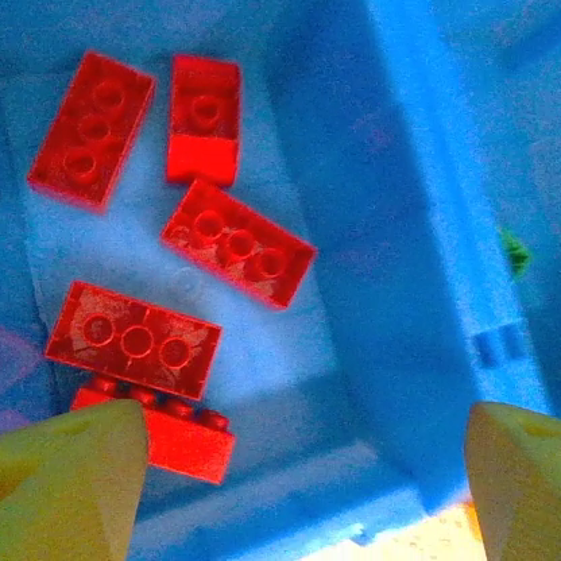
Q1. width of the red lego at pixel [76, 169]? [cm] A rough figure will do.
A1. Just about 3 centimetres.

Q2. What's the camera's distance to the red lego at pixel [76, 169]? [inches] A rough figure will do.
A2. The camera is 9 inches from the red lego at pixel [76, 169].

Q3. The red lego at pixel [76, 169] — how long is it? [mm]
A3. Approximately 65 millimetres.

